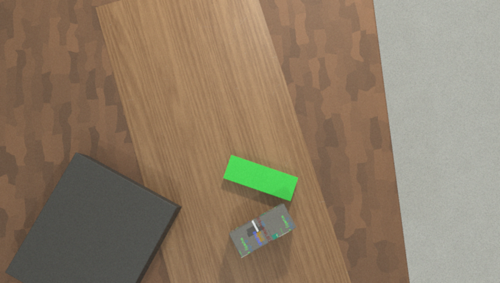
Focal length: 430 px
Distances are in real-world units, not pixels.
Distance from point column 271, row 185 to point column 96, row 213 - 8 inches
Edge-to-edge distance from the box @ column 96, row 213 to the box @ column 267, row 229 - 3 inches
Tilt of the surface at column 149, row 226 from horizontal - 0 deg
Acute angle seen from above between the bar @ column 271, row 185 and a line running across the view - 19 deg
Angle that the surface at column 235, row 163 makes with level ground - 0 deg
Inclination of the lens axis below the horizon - 82 deg
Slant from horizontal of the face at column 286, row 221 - 0 deg
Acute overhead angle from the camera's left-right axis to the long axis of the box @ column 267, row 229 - 28 deg
